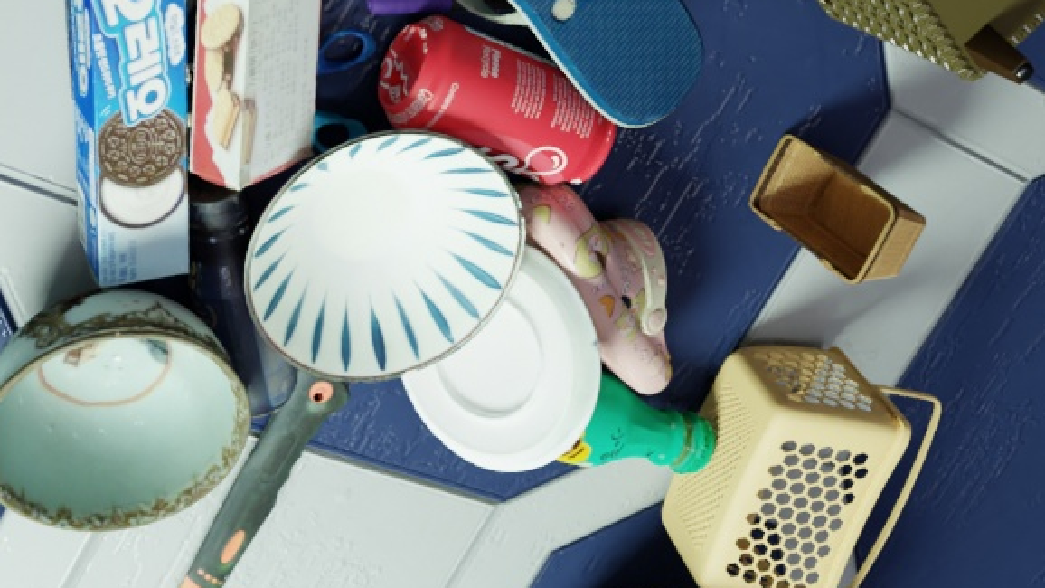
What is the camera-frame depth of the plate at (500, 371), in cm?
107.8
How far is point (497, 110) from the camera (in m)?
1.00
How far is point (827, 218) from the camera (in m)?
1.13
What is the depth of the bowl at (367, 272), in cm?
103.3
